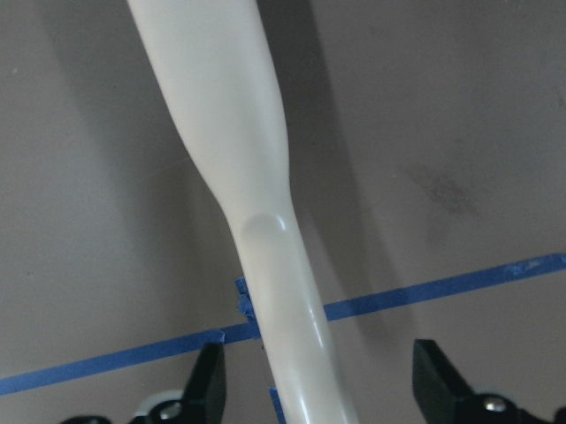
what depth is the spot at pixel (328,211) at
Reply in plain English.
From where the picture was taken, the spot at pixel (328,211) is about 19.8 cm away.

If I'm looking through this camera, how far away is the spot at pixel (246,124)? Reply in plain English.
The spot at pixel (246,124) lies at roughly 13.7 cm from the camera.

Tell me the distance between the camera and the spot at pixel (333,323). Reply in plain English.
The estimated depth of the spot at pixel (333,323) from the camera is 21.4 cm.

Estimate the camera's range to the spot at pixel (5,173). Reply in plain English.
The depth at the spot at pixel (5,173) is 19.7 cm.

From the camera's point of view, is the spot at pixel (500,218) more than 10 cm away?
yep

